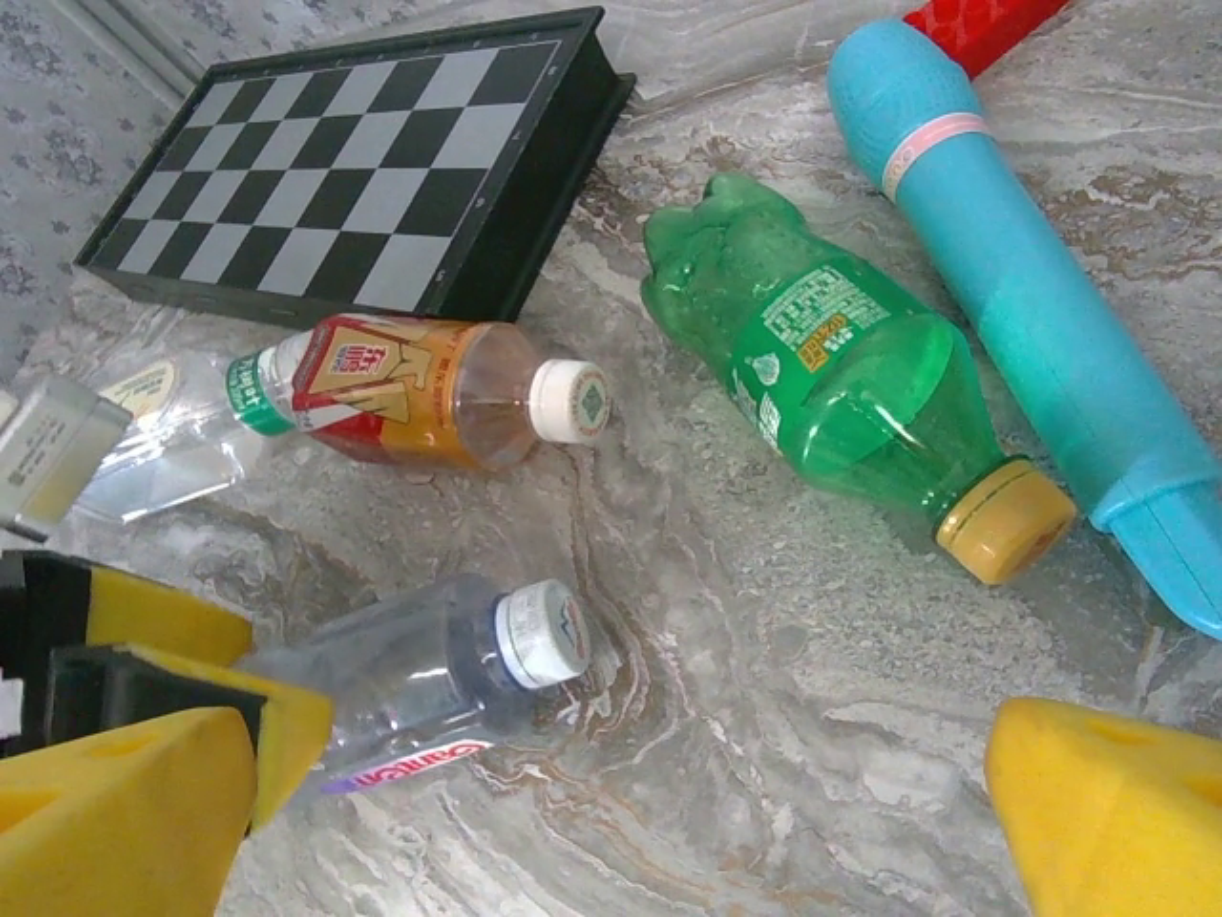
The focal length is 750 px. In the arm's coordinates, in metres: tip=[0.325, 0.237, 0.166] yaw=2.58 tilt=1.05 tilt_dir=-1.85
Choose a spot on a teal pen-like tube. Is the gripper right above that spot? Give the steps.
Teal pen-like tube: pixel (1121, 440)
Going straight down, the gripper lands at: (849, 825)
Error right in the picture: about 0.089 m
Error up in the picture: about 0.082 m
Picture right, in the arm's axes = (cos(yaw), sin(yaw)) = (cos(2.58), sin(2.58)) = (-0.846, 0.533)
Picture up, in the arm's axes = (-sin(yaw), cos(yaw)) = (-0.533, -0.846)
Move = error right * picture right + error up * picture up = 0.089 * (-0.846, 0.533) + 0.082 * (-0.533, -0.846) = (-0.119, -0.022) m
Goal = tip + move = (0.325, 0.237) + (-0.119, -0.022) = (0.206, 0.215) m
Length of the move = sqrt((-0.119)^2 + (-0.022)^2) = 0.121 m
Lined up (within 0.02 m)? 0.121 >= 0.02, so no
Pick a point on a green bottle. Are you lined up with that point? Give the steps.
Green bottle: pixel (860, 383)
Going straight down, the gripper lands at: (849, 825)
Error right in the picture: about 0.032 m
Error up in the picture: about 0.101 m
Picture right, in the arm's axes = (cos(yaw), sin(yaw)) = (cos(2.58), sin(2.58)) = (-0.846, 0.533)
Picture up, in the arm's axes = (-sin(yaw), cos(yaw)) = (-0.533, -0.846)
Move = error right * picture right + error up * picture up = 0.032 * (-0.846, 0.533) + 0.101 * (-0.533, -0.846) = (-0.081, -0.068) m
Goal = tip + move = (0.325, 0.237) + (-0.081, -0.068) = (0.244, 0.169) m
Length of the move = sqrt((-0.081)^2 + (-0.068)^2) = 0.106 m
Lined up (within 0.02 m)? 0.106 >= 0.02, so no
